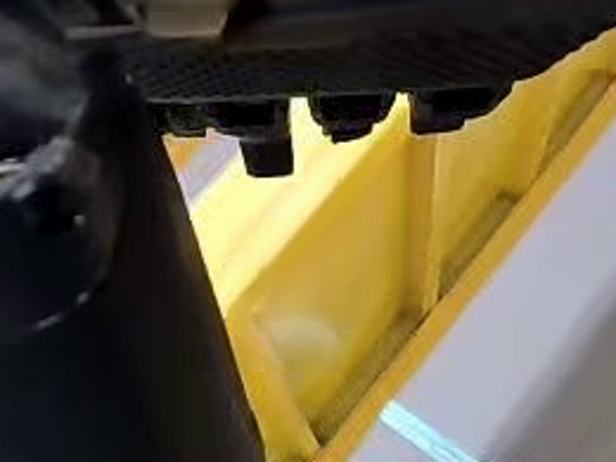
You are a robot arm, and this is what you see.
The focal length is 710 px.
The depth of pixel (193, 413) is 6.6 cm.
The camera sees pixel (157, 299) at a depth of 6.2 cm.
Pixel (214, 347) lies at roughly 6.9 cm from the camera.
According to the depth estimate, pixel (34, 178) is 5.3 cm from the camera.
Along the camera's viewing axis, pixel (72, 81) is 5.6 cm out.
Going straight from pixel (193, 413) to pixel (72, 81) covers 3.2 cm.
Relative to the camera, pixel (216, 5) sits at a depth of 5.8 cm.
